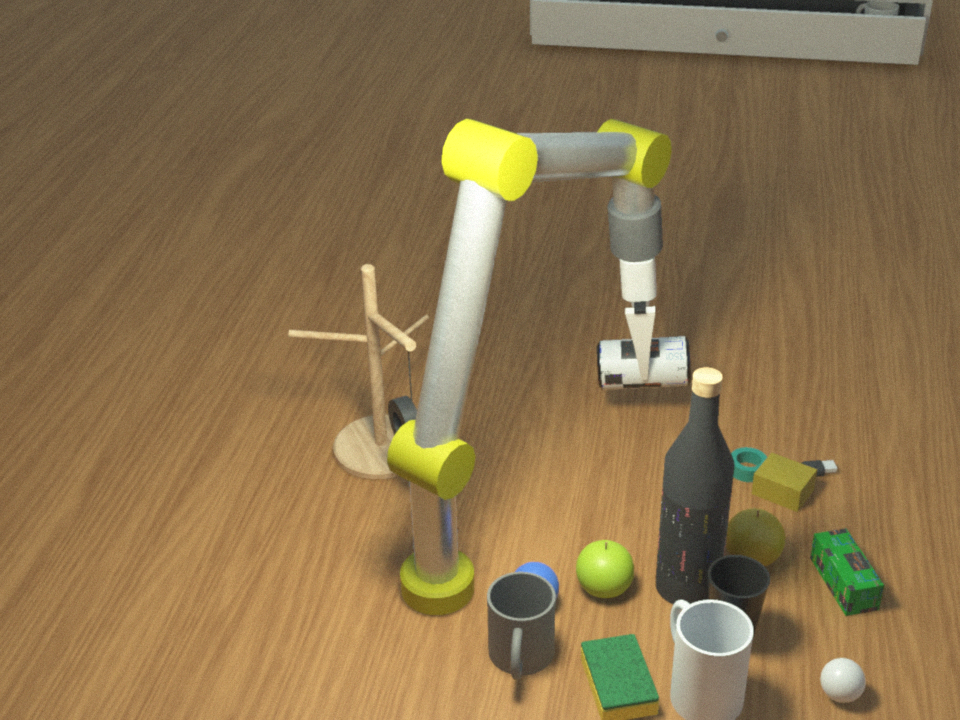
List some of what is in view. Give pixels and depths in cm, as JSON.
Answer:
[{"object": "sponge", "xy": [619, 678], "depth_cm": 140.9}, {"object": "mug", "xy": [521, 636], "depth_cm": 140.0}]

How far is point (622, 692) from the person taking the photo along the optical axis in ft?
4.570

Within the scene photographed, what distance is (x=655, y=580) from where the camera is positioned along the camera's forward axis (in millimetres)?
1560

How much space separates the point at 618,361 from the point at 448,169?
508 millimetres

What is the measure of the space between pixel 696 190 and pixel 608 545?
101.9 centimetres

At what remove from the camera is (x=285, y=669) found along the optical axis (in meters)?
1.464

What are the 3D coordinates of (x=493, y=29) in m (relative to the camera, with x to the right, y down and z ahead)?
(0.031, -0.756, 3.042)

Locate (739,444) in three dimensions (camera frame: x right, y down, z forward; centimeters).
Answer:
(34.6, 11.3, 177.5)

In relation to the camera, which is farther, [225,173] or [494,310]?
[225,173]

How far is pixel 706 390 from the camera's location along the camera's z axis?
1.381 m

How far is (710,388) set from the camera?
1.379 metres

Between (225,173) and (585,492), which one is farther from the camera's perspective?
(225,173)

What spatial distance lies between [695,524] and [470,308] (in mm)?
350

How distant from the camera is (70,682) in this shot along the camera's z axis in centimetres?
145.5

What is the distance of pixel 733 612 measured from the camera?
4.538 ft

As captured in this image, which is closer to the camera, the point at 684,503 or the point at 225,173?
the point at 684,503

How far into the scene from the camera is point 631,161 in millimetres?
1528

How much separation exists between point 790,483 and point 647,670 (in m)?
0.361
